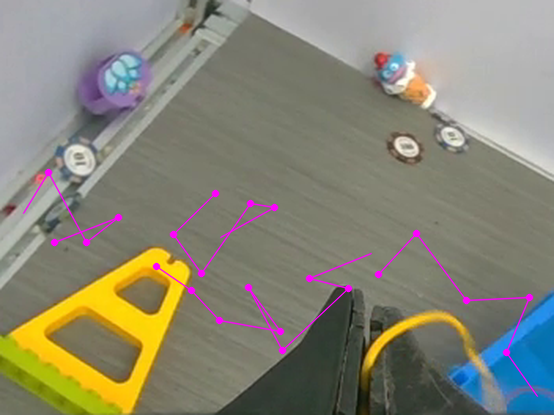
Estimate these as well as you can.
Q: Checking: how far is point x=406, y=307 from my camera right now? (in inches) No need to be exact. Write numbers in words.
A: twenty-three inches
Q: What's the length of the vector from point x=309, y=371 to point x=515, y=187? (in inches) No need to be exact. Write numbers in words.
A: twenty-six inches
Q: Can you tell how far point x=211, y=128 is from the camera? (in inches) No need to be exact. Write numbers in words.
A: twenty-five inches
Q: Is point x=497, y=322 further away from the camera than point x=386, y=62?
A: no
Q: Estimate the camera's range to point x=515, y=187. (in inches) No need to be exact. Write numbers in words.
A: twenty-seven inches
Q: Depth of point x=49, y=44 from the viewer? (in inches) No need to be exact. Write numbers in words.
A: twenty-two inches
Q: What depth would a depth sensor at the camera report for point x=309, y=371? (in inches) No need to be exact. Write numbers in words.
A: four inches
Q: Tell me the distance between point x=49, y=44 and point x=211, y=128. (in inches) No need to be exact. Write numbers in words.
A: six inches
